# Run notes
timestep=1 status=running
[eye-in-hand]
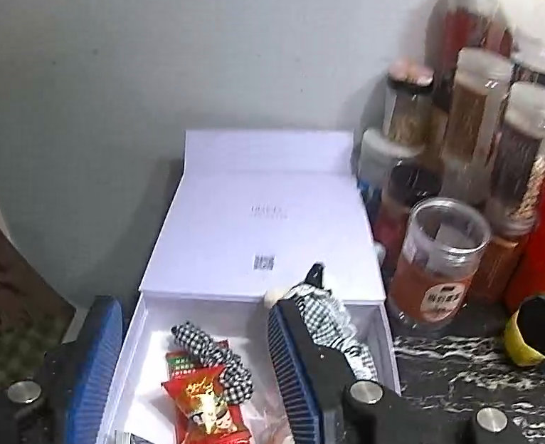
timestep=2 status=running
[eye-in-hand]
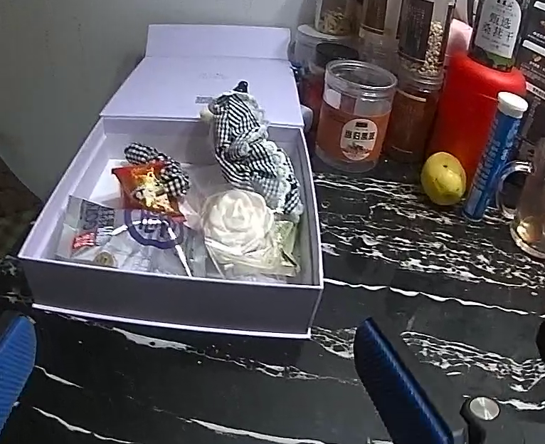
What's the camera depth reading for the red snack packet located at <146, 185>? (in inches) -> around 15.2 inches
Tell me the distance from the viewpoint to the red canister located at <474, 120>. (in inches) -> around 17.7 inches
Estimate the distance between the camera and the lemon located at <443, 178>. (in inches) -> around 17.8 inches
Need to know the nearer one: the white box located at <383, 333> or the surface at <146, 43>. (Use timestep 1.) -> the white box located at <383, 333>
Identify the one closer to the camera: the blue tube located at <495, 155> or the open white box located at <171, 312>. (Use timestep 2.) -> the open white box
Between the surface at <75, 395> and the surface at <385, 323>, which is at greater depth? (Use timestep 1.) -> the surface at <385, 323>
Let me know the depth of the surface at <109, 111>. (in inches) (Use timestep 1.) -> around 23.5 inches
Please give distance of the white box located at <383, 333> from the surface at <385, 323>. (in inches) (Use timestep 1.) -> around 0.4 inches
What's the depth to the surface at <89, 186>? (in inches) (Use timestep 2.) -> around 16.4 inches
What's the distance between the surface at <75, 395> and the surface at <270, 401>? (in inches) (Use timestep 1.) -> around 11.8 inches
